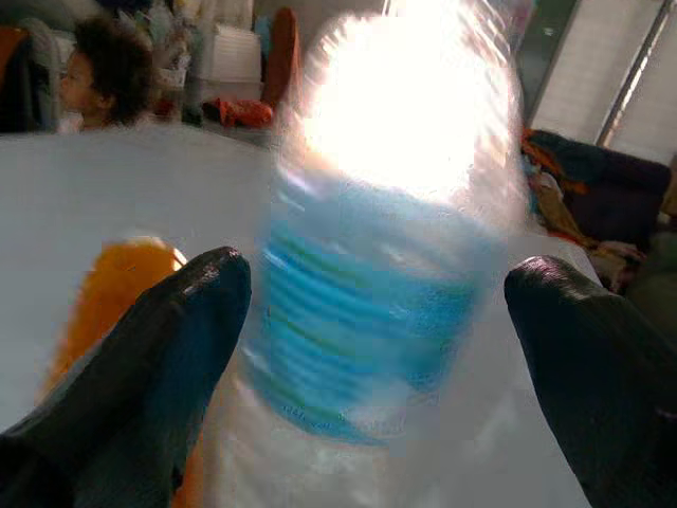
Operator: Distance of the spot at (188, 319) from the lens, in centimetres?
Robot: 6.5
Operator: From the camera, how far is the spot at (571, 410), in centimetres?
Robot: 7.4
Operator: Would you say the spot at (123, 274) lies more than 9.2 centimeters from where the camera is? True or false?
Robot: true
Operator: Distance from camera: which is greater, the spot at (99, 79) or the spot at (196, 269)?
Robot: spot at (99, 79)
